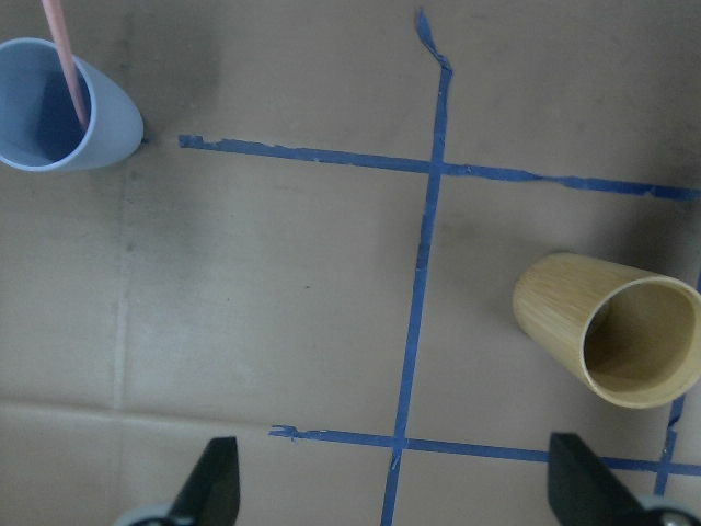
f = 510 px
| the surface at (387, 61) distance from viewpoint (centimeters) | 40.0 |
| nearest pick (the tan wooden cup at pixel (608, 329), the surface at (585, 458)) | surface at (585, 458) |
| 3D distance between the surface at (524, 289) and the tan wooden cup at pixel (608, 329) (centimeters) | 7.4 |
